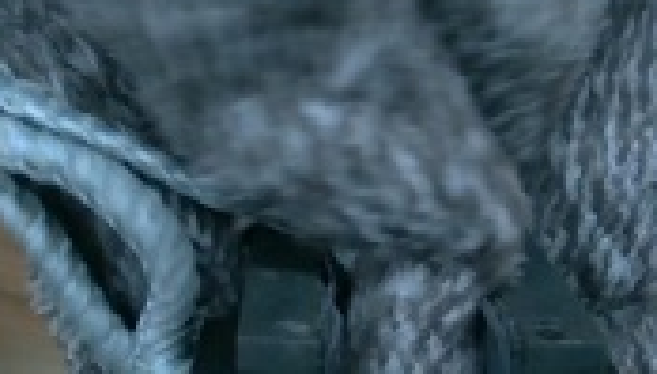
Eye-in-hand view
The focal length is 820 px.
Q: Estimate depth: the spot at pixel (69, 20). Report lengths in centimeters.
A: 8.7 centimeters
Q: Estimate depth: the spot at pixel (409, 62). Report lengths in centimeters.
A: 8.5 centimeters
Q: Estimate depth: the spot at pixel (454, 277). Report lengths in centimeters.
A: 8.3 centimeters
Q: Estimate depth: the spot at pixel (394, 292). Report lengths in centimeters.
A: 8.2 centimeters
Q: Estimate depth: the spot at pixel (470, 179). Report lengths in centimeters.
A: 8.3 centimeters
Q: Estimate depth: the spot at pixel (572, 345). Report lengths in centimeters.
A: 7.4 centimeters
